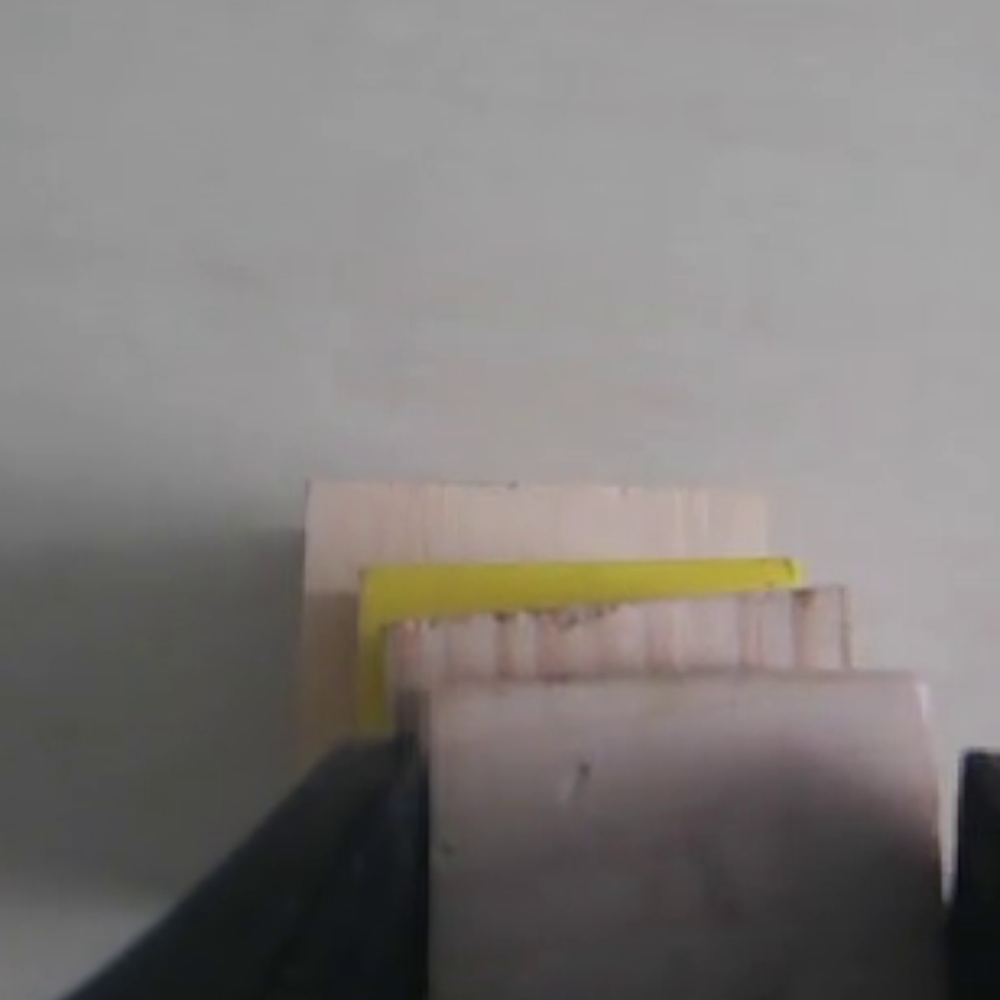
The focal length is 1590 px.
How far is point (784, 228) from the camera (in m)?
0.380
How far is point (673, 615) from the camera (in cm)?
16.8
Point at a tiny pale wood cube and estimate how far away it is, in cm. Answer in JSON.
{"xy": [647, 813], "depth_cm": 10.3}
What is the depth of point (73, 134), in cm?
35.1
